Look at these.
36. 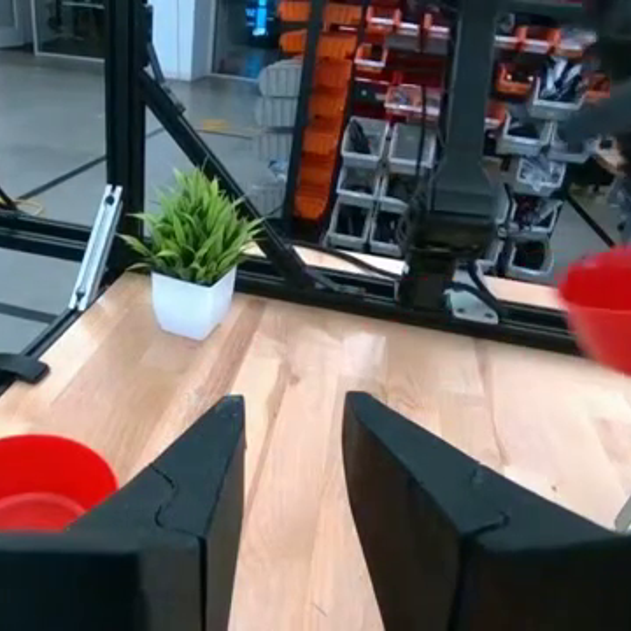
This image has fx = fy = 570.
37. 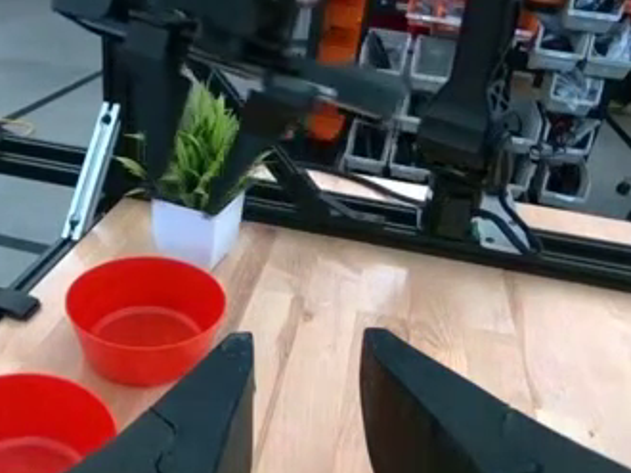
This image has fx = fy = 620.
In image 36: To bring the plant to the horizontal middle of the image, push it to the right.
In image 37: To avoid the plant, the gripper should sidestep right.
